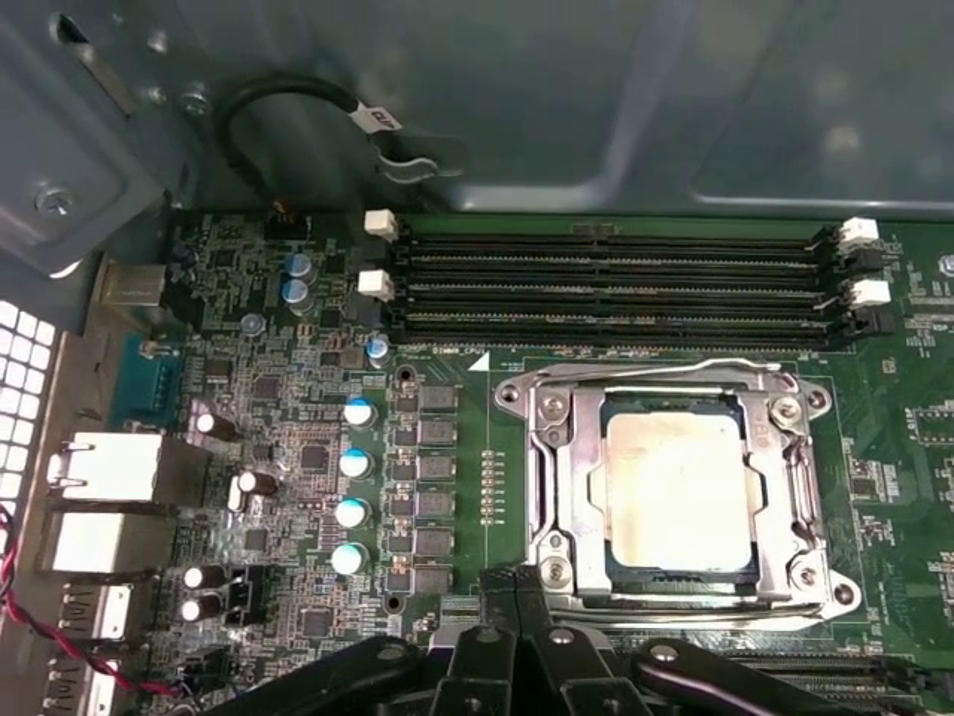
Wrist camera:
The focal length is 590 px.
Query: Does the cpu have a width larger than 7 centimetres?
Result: No.
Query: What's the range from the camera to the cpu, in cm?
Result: Around 16.5 centimetres.
